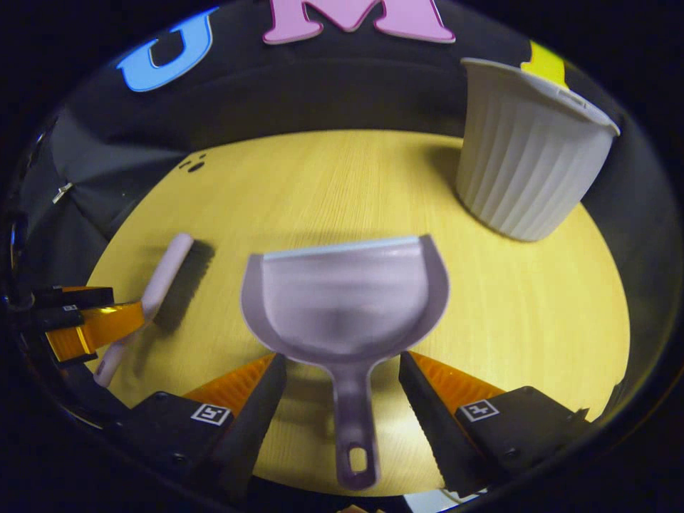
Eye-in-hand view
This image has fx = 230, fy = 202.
Input: More than 20 cm between the camera and the point at (x=301, y=112)?
[a] Yes
[b] No
Output: a
Input: Figure out whether the point at (x=344, y=429) or the point at (x=182, y=189) is nearer the camera.
[a] the point at (x=344, y=429)
[b] the point at (x=182, y=189)
Output: a
Input: In terms of distance from the camera, does the point at (x=390, y=245) exceed the point at (x=366, y=133)?
[a] Yes
[b] No
Output: b
Input: Work out how far the point at (x=241, y=174) is from the camera's viewpoint.
[a] 43 cm
[b] 9 cm
[c] 4 cm
[d] 20 cm
Output: a
Input: Checking: how far is the point at (x=390, y=245) from the point at (x=366, y=133)?
[a] 40 cm
[b] 98 cm
[c] 62 cm
Output: a
